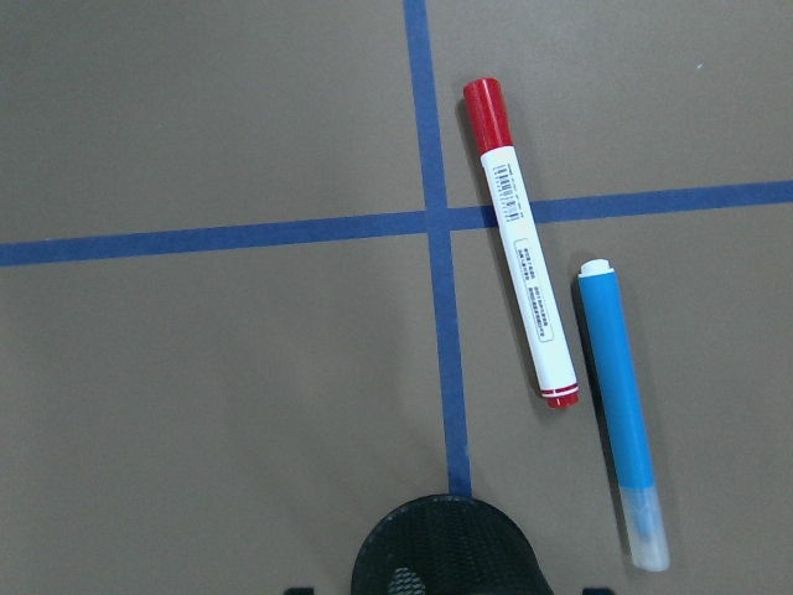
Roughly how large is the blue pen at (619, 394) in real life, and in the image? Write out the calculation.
Actual span: about 13.3 cm
Edges: (594, 261), (653, 570)
Apparent span = sqrt((653 - 594)^2 + (570 - 261)^2) = 315 px
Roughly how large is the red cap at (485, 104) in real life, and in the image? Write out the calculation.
Actual span: about 2.9 cm
Edges: (479, 80), (496, 146)
Apparent span = sqrt((496 - 479)^2 + (146 - 80)^2) = 68 px
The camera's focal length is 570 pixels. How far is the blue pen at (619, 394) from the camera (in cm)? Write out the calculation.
Distance = focal length * actual span / apparent span = 570 * 13.3 / 315 = 24.1 cm
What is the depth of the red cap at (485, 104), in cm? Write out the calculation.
Distance = focal length * actual span / apparent span = 570 * 2.9 / 68 = 24.3 cm
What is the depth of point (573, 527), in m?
0.25
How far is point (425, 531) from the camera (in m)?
0.22
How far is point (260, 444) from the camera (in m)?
0.25
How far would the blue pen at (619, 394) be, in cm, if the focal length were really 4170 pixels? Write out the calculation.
Distance = focal length * actual span / apparent span = 4170 * 13.3 / 315 = 176.1 cm
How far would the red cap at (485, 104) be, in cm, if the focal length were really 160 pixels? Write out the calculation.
Distance = focal length * actual span / apparent span = 160 * 2.9 / 68 = 6.8 cm
